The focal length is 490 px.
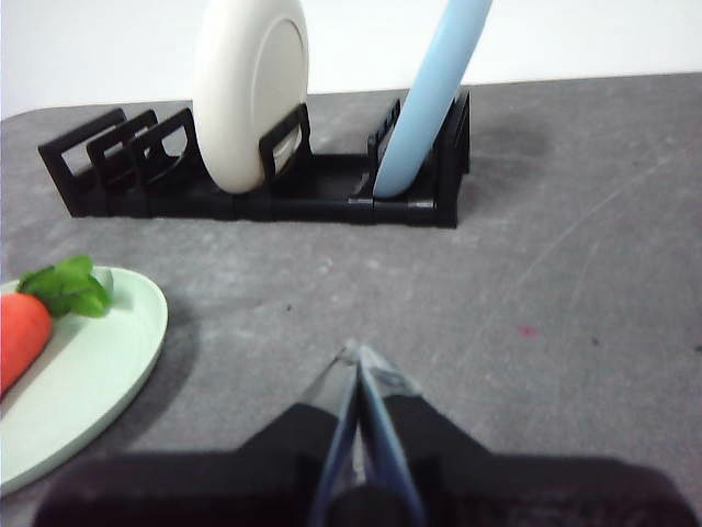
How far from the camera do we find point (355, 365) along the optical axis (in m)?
0.116

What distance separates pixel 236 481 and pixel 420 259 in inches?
12.91

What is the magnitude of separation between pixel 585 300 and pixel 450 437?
0.263m

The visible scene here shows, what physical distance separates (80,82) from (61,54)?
0.052m

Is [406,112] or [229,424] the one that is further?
[406,112]

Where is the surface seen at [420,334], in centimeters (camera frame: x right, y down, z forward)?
(3.8, 4.5, 30.9)

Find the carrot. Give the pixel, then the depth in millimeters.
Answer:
(20,335), 311 millimeters

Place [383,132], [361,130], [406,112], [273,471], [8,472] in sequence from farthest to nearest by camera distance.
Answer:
1. [361,130]
2. [383,132]
3. [406,112]
4. [8,472]
5. [273,471]

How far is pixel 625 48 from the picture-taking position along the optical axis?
648 mm

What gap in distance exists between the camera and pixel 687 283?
1.031 feet

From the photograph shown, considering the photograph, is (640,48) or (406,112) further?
(640,48)

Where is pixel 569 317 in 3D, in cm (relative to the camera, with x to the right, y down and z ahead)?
(12.8, 3.4, 30.4)

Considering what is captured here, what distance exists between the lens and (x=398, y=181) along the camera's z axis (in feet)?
1.264

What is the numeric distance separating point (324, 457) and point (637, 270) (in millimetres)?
318

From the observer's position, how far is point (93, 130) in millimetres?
517

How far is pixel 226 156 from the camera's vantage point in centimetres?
40.0

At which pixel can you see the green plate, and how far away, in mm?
(100, 363), 319 mm

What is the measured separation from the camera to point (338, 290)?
0.357 meters

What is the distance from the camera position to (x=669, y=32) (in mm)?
626
